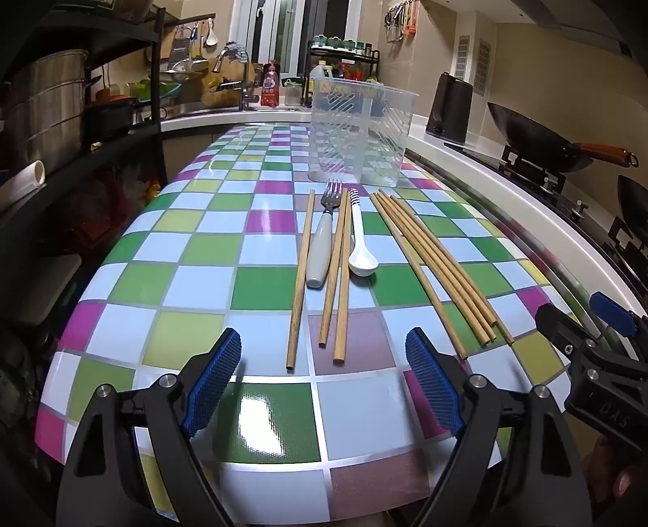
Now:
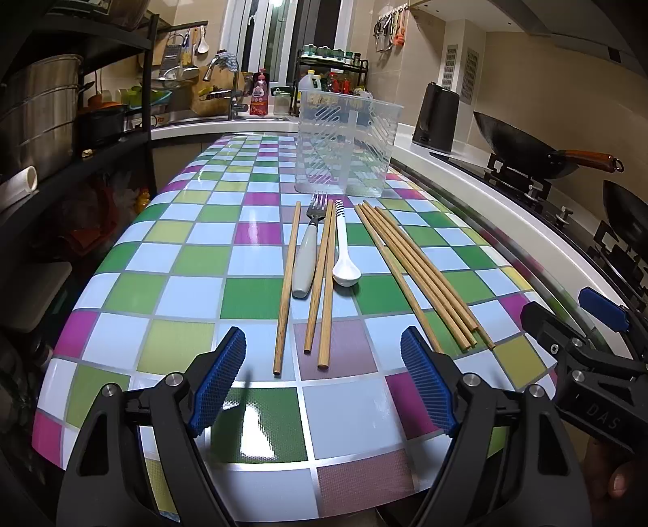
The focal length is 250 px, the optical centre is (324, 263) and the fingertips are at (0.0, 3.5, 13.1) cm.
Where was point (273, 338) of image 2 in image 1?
[286, 330]
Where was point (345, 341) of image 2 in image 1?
[362, 334]
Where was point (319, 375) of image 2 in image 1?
[335, 369]
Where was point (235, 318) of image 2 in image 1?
[246, 309]
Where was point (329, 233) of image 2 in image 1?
[344, 221]
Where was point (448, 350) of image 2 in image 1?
[466, 345]
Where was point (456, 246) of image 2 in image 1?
[473, 237]
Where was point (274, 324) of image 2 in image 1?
[287, 315]
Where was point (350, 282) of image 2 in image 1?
[367, 272]
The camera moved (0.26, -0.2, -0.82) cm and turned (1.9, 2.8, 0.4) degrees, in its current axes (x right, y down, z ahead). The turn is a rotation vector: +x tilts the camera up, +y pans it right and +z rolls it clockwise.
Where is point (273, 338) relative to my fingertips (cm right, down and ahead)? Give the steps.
In image 1: (286, 330)
Lens distortion: small
Without the rotation = (286, 330) rotated by (-1.9, -2.8, -0.4) degrees = (273, 340)
Disparity in y = 340 − 338 = 2 px, too small to triangulate
Estimated depth ≈ 15.3 cm
Right of the camera ≈ -3.3 cm
Down from the camera ≈ 4.8 cm
From the fingertips = (right, down, depth) − fingertips = (-3.3, 4.8, 15.3) − (0.0, 3.5, 13.1) = (-3.3, 1.3, 2.2) cm
If I closed now, would that point be between the fingertips? no
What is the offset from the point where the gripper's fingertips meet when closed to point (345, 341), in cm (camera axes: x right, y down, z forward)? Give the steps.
In image 1: (362, 334)
Lens distortion: small
Without the rotation = (362, 334) rotated by (-1.9, -2.8, -0.4) degrees = (350, 342)
Disparity in x = 350 − 345 = 5 px, too small to triangulate
Estimated depth ≈ 15.9 cm
Right of the camera ≈ 1.4 cm
Down from the camera ≈ 5.1 cm
From the fingertips = (right, down, depth) − fingertips = (1.4, 5.1, 15.9) − (0.0, 3.5, 13.1) = (1.4, 1.6, 2.8) cm
If I closed now, would that point be between the fingertips? no
